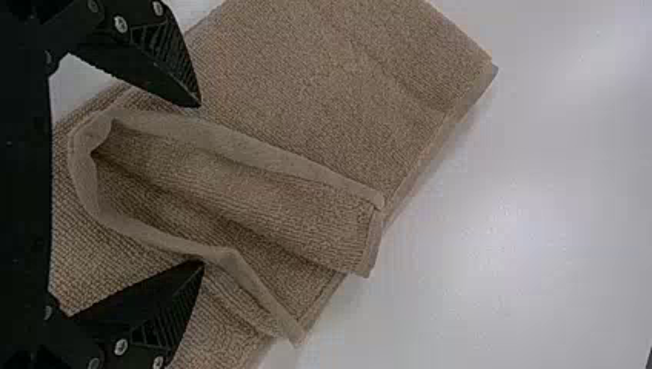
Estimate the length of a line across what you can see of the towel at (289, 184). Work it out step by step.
True size ≈ 16.8 cm
Opposite edges: (142, 91), (380, 242)
Size in the image = sqrt((380 - 142)^2 + (242 - 91)^2) = 282 px
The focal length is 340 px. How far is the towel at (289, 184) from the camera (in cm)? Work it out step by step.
Distance from the camera = focal length * true size / size in the image = 340 * 16.8 / 282 = 20.3 cm
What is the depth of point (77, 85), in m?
0.190
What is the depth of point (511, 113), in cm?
28.8
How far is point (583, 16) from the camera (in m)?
0.351
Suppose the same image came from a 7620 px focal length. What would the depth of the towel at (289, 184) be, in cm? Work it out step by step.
Distance from the camera = focal length * true size / size in the image = 7620 * 16.8 / 282 = 454.0 cm
